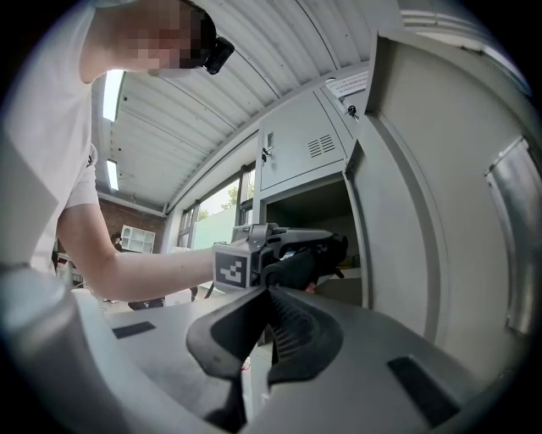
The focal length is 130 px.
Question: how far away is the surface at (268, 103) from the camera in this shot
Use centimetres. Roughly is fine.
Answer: 124 centimetres

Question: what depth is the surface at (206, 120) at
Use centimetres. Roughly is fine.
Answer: 134 centimetres

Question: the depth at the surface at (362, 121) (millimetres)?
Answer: 130 millimetres

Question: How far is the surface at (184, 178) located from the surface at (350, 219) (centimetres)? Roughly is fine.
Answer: 304 centimetres

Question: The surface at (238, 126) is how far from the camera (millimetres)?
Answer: 1514 millimetres

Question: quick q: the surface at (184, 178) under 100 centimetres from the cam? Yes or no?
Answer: no

